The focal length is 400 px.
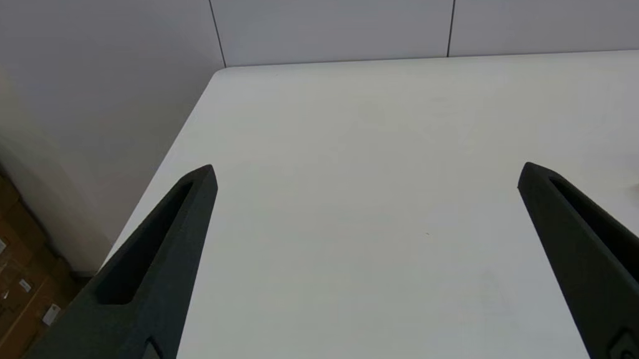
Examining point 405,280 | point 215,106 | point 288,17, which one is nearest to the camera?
point 405,280

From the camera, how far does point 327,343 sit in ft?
1.014

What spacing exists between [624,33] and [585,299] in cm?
78.6

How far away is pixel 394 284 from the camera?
1.132 feet

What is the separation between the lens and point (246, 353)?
1.011ft

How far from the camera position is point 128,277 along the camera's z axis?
0.284ft

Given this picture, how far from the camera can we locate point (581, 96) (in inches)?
22.41

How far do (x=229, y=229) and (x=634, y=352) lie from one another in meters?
0.377

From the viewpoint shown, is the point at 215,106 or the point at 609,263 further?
the point at 215,106

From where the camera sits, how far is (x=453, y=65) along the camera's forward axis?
67.8 cm

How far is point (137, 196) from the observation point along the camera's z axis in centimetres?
96.4

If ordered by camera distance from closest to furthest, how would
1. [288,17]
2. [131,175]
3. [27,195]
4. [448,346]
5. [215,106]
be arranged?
[448,346] → [215,106] → [288,17] → [131,175] → [27,195]

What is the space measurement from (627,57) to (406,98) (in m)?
0.410

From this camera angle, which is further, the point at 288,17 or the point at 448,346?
the point at 288,17

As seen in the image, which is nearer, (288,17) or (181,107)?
(288,17)

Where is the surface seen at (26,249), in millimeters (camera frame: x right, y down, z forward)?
(-752, 182, 1070)

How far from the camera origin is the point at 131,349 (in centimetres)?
6.9

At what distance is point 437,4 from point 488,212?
0.403 meters

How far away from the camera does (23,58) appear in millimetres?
754

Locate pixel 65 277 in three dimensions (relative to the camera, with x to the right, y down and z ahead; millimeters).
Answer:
(-750, 290, 1220)

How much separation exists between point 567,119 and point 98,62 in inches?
30.53

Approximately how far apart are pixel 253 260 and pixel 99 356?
0.321 metres

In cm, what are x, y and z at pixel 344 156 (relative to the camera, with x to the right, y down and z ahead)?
(3.2, -2.9, 49.8)
